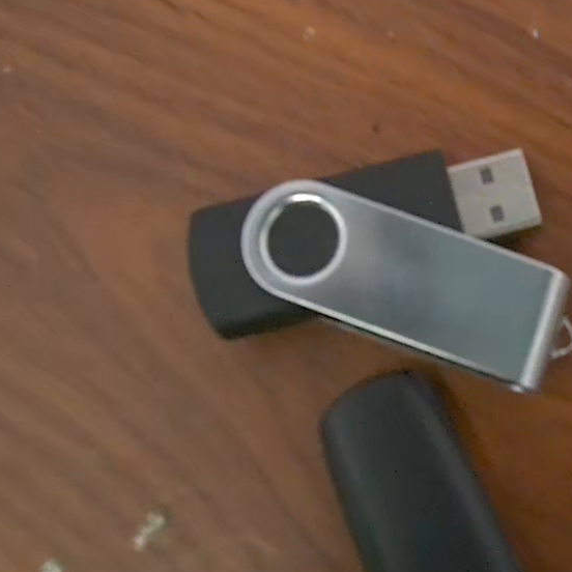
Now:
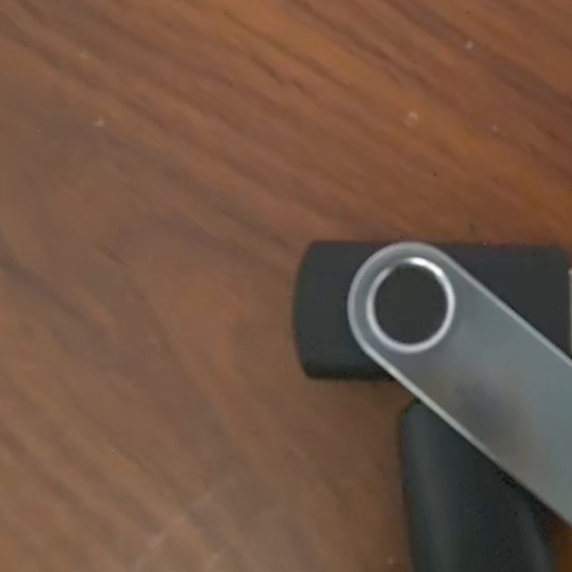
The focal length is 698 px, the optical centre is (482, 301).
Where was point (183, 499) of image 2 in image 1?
[116, 412]
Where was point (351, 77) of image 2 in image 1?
[249, 2]
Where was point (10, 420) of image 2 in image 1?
out of view
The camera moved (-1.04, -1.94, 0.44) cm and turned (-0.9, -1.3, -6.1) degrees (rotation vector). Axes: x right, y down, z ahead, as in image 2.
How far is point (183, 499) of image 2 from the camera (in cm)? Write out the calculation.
Same point in image 1: (116, 412)
Lens distortion: small, but non-square pixels can throw off triangulation
Depth by eye ≈ 10.3 cm
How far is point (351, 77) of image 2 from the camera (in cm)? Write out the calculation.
Same point in image 1: (249, 2)
Lens distortion: small, but non-square pixels can throw off triangulation
Depth by eye ≈ 11.7 cm
